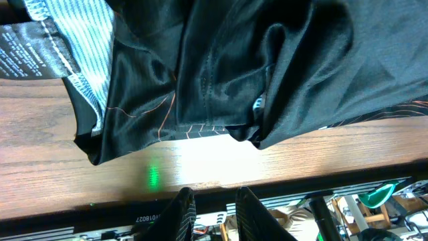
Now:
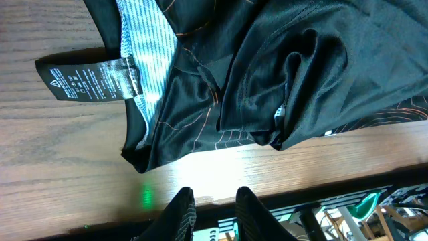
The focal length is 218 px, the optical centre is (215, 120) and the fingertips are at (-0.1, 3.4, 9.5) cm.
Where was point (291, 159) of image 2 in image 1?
[310, 148]
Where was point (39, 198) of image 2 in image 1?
[40, 178]
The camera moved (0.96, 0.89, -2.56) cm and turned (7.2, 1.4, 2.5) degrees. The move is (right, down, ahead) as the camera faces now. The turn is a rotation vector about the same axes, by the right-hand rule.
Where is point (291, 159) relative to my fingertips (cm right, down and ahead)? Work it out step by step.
Same point in image 1: (310, 148)
Lens distortion: small
Without the rotation = (310, 148) rotated by (-7.2, -1.4, -2.5) degrees = (308, 172)
Shift in x = 308 − 291 = 17 px
Pixels from centre = 308 − 215 = 93 px
Depth = (focal length × move right − pixels from centre × move ahead) / shift = (218 × 0.96 − 93 × (-2.56)) / 17 = (209.28 − (-238.08)) / 17 = 447.36 / 17 = 26.3 cm
Right of the camera = (x − centre x) × depth / focal length = (291 − 215) × 26.3 / 218 = 9.2 cm
Down from the camera = (y − centre y) × depth / focal length = (159 − 120) × 26.3 / 218 = 4.7 cm
Offset = (right, down, depth) − fingertips = (9.2, 4.7, 26.3) − (-0.1, 3.4, 9.5) = (9.3, 1.3, 16.8) cm
If I closed now, would that point be between the fingertips? no
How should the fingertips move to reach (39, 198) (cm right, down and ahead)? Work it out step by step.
Same point in image 1: (40, 178)
Lens distortion: small
Without the rotation = (40, 178) rotated by (-7.2, -1.4, -2.5) degrees = (26, 218)
Shift in y = 218 − 198 = 20 px
Pixels from centre = 218 − 120 = 98 px
Depth = (focal length × move down − pixels from centre × move ahead) / shift = (218 × 0.89 − 98 × (-2.56)) / 20 = (194.02 − (-250.88)) / 20 = 444.9 / 20 = 22.2 cm
Right of the camera ≈ -18.2 cm
Down from the camera ≈ 8.0 cm
Offset = (right, down, depth) − fingertips = (-18.2, 8.0, 22.2) − (-0.1, 3.4, 9.5) = (-18.1, 4.6, 12.7) cm
If I closed now, would that point be between the fingertips? no
